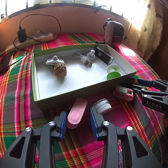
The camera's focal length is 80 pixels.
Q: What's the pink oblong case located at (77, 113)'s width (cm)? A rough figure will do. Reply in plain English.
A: I'd say 2 cm.
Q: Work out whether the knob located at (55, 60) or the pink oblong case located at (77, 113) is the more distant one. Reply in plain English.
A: The knob, it's more distant.
